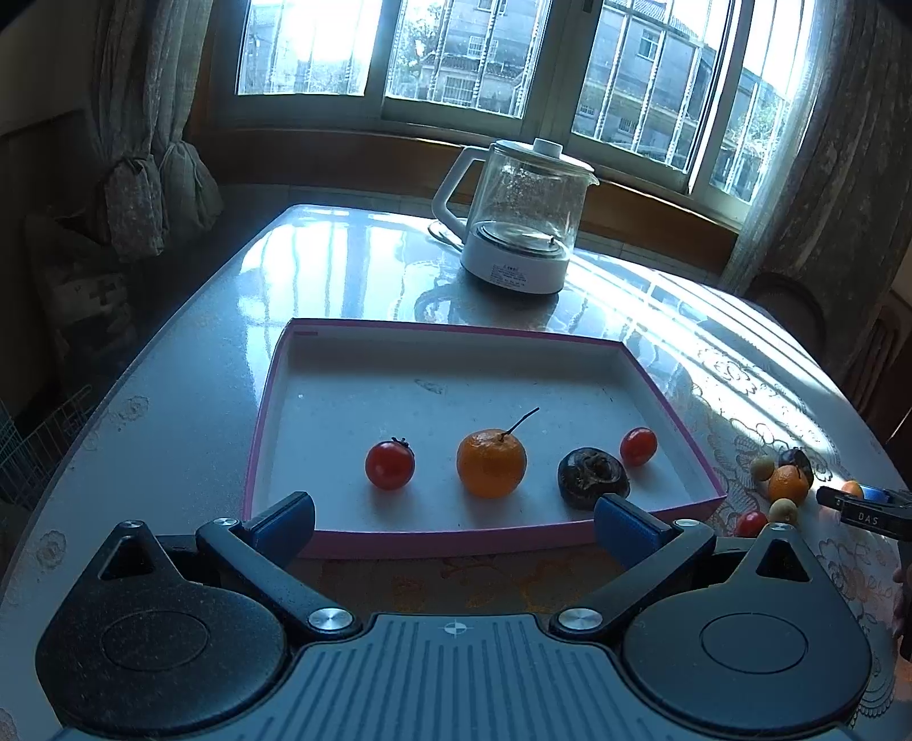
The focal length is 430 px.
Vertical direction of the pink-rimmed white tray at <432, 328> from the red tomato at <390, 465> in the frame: up
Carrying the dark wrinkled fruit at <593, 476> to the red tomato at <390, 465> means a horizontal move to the left in the frame.
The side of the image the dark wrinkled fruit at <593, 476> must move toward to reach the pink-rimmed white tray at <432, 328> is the left.
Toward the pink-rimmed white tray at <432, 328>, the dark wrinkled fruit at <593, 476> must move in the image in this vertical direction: up.
